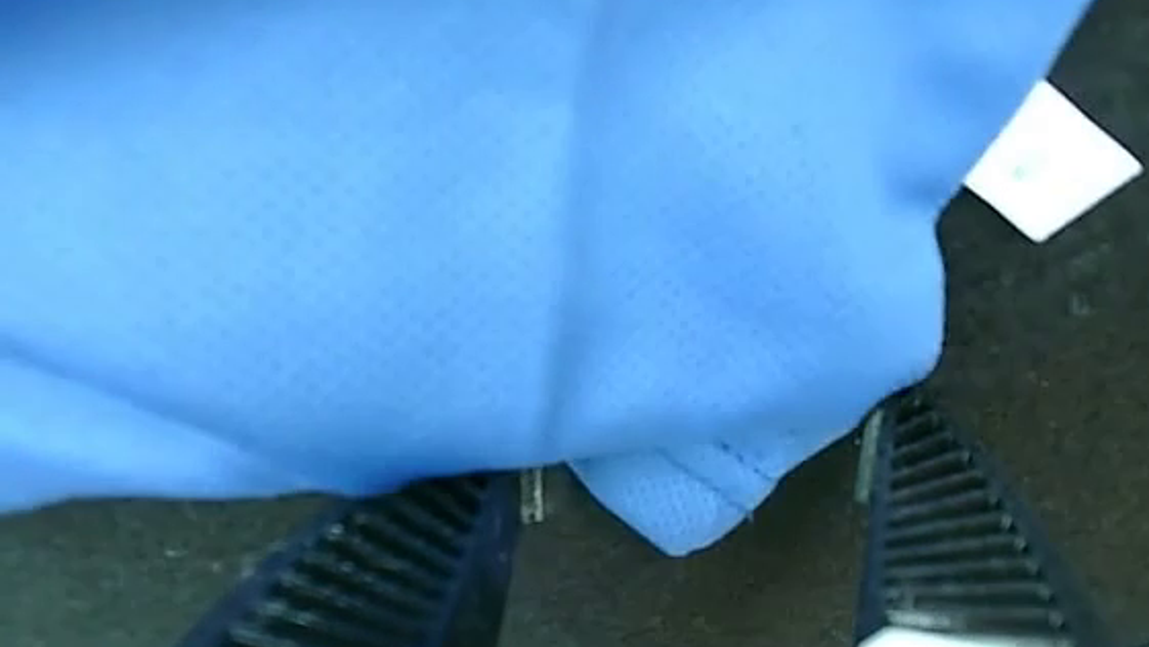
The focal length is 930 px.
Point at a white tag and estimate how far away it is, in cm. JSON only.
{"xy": [1051, 162], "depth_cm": 11.1}
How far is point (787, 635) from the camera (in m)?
0.151
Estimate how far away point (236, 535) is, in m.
0.140
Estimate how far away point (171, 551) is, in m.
0.142
